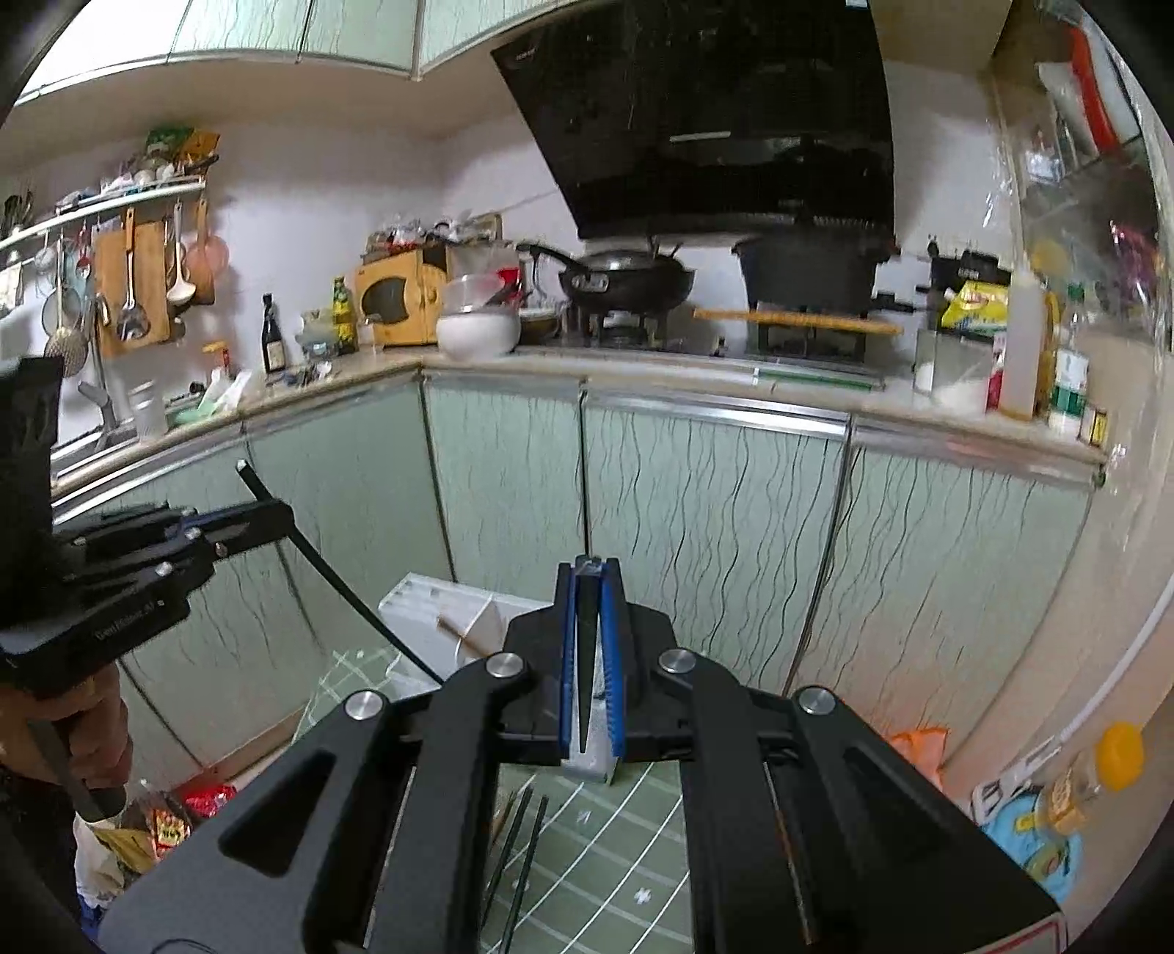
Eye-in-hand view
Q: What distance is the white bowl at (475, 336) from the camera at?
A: Somewhere near 34.5 inches.
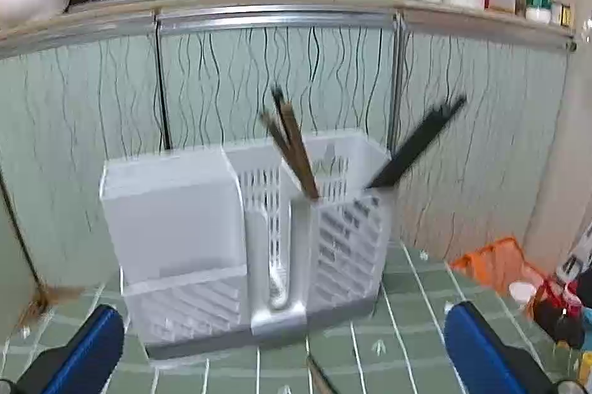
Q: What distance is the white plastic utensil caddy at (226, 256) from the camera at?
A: Somewhere near 12.1 inches.
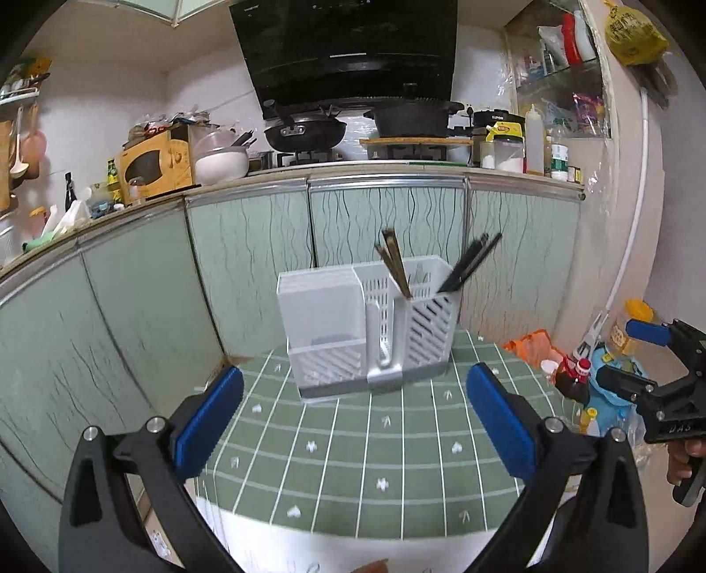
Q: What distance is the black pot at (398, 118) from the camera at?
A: Somewhere near 31.4 inches.
